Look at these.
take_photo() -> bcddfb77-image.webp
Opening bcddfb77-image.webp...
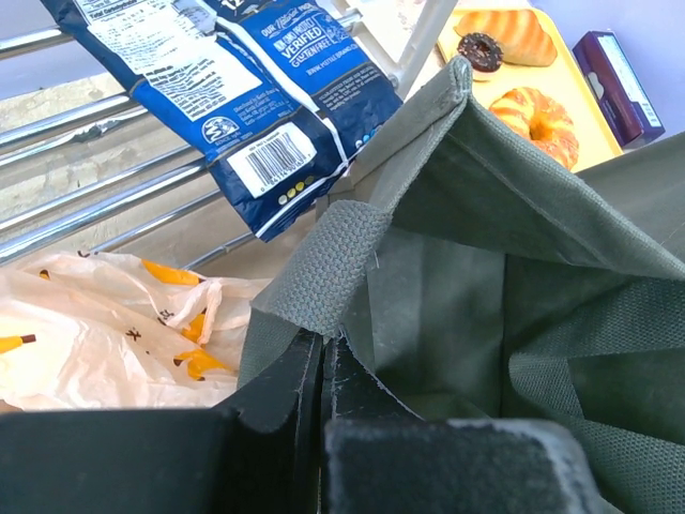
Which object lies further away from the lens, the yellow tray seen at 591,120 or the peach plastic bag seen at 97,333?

the yellow tray

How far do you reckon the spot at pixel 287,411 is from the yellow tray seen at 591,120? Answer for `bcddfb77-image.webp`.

~27.5 inches

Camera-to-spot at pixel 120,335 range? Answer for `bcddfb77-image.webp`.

~9.6 inches

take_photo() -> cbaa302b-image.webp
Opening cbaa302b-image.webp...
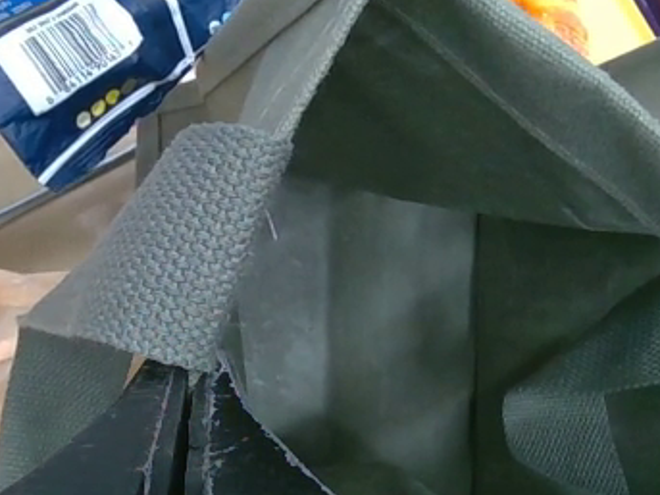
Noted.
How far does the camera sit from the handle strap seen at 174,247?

~4.4 inches

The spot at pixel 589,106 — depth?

~6.0 inches

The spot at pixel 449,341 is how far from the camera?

~11.2 inches

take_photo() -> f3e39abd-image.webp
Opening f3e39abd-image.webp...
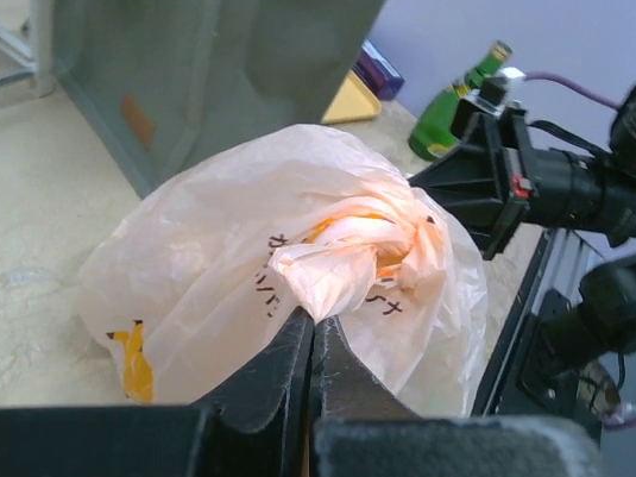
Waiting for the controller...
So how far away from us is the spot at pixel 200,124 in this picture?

~14.9 inches

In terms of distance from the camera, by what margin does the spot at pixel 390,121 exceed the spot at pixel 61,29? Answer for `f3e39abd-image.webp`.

~10.2 inches

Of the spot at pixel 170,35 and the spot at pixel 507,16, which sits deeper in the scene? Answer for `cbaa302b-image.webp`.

the spot at pixel 170,35

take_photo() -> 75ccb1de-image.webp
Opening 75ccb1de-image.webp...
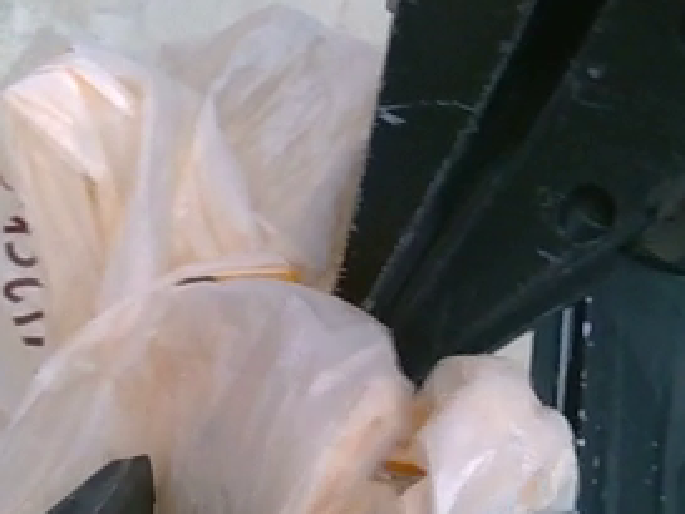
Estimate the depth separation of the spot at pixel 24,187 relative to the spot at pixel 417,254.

~1.2 inches

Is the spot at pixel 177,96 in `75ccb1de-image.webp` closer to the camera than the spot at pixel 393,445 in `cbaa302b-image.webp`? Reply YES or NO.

YES

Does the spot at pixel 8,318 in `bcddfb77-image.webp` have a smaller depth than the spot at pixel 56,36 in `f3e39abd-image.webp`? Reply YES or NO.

YES

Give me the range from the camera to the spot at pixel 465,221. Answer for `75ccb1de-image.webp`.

~5.7 inches

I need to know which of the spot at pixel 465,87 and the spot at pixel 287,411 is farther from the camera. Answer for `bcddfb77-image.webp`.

the spot at pixel 465,87

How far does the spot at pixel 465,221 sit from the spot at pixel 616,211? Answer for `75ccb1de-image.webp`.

~0.9 inches

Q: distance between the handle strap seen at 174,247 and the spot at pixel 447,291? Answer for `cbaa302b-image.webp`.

~7.3 inches

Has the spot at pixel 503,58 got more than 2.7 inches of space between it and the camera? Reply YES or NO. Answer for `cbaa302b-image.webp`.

YES

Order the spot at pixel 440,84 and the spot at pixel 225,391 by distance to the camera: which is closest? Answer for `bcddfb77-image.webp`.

the spot at pixel 440,84

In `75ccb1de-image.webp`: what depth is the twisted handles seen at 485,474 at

~4.1 inches

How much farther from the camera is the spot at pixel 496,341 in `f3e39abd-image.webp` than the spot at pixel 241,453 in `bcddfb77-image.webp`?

18.9 inches

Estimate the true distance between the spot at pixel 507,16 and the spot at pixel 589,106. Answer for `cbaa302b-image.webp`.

~1.0 inches

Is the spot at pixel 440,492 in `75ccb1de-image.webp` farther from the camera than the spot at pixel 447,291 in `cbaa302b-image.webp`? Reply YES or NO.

NO

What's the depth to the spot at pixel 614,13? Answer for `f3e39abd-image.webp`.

~23.8 inches

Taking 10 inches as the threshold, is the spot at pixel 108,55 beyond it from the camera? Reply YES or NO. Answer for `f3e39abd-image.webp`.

YES

